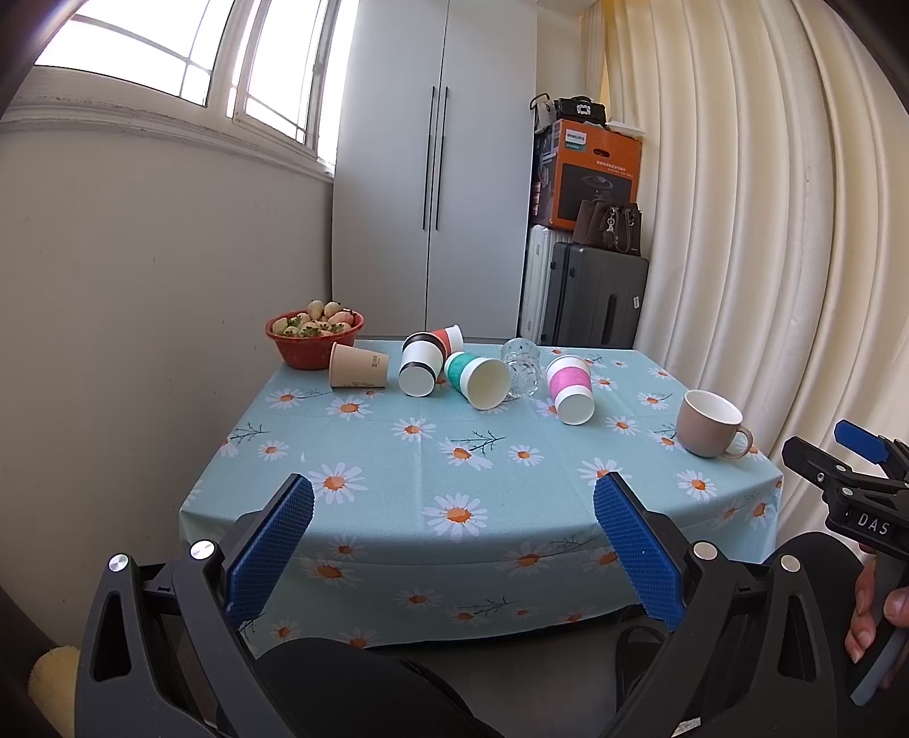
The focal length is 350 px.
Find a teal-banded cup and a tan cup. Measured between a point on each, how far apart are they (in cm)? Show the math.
Teal-banded cup: pixel (481, 377), depth ~ 48.6 cm
Tan cup: pixel (708, 424), depth ~ 37.4 cm
Gap across the image ~ 30.4 cm
Depth gap = 48.6 - 37.4 = 11.2 cm
Total distance = sqrt(gap across the image**2 + depth gap**2) = sqrt(30.4**2 + 11.2**2) = 32.4 cm
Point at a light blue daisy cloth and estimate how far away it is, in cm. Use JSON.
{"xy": [455, 524], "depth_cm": 30.5}
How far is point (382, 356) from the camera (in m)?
0.53
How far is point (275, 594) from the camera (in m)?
0.30
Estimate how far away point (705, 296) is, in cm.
101.6
